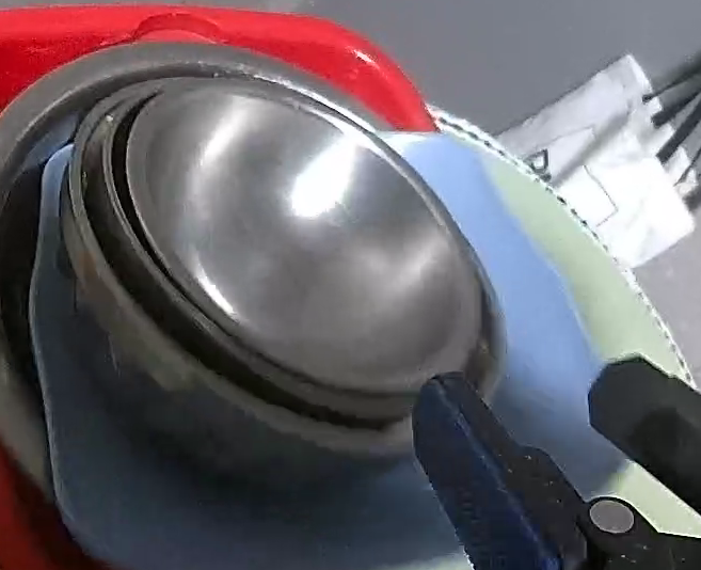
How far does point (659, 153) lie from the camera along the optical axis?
86.1 cm

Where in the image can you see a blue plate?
[272,527]

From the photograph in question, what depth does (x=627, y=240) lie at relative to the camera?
858mm

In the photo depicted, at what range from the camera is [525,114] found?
1022mm

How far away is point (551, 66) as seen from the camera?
0.95 metres

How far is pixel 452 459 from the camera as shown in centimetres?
10.9

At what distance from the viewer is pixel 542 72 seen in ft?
3.17
